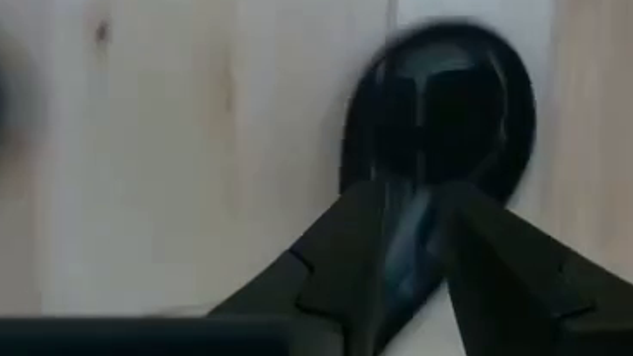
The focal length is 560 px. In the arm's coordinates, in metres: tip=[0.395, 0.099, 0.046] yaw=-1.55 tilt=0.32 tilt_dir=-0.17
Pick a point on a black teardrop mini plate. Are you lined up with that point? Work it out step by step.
Black teardrop mini plate: at (434, 114)
Going straight down, the gripper lands at: (389, 174)
Offset right in the image ~ 0.012 m
Offset up in the image ~ 0.016 m
Image right, in the arm's axes = (cos(yaw), sin(yaw)) = (cos(-1.55), sin(-1.55)) = (0.021, -1.000)
Image up, in the arm's axes = (-sin(yaw), cos(yaw)) = (1.000, 0.021)
Move = offset right * image right + offset up * image up = 0.012 * (0.021, -1.000) + 0.016 * (1.000, 0.021) = (0.016, -0.012) m
Goal = tip + move = (0.395, 0.099) + (0.016, -0.012) = (0.411, 0.087) m
Distance to move = sqrt(0.016**2 + (-0.012)**2) = 0.02000 m
Lined up (within 0.02 m)? 0.02000 >= 0.02, so no
